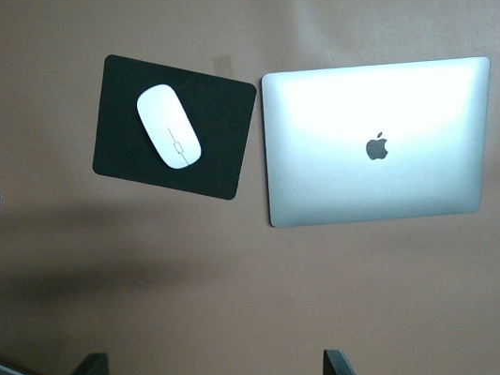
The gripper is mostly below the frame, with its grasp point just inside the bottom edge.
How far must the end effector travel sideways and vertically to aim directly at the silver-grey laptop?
Translate 0.196m right and 0.142m up.
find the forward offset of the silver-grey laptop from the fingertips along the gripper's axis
0.349m in the pointing direction.
